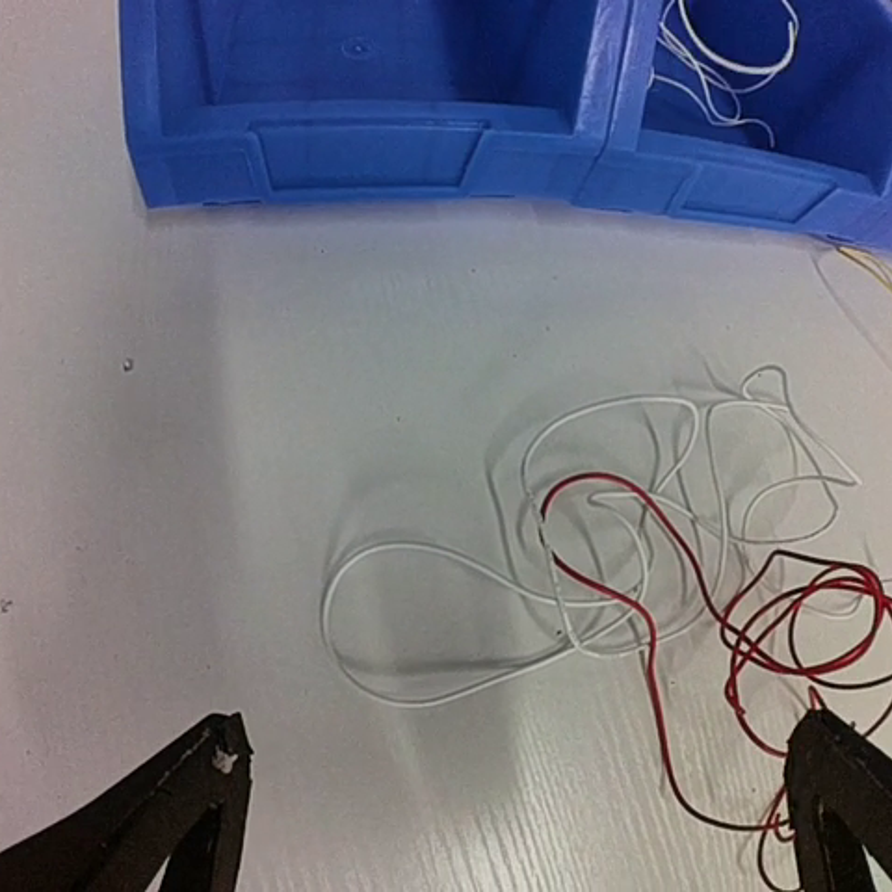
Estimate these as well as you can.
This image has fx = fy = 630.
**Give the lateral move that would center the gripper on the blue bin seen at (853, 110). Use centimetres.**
right: 15.6

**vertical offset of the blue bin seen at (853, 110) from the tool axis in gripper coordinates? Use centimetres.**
up: 12.2

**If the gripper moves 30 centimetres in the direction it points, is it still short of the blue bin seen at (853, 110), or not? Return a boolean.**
false

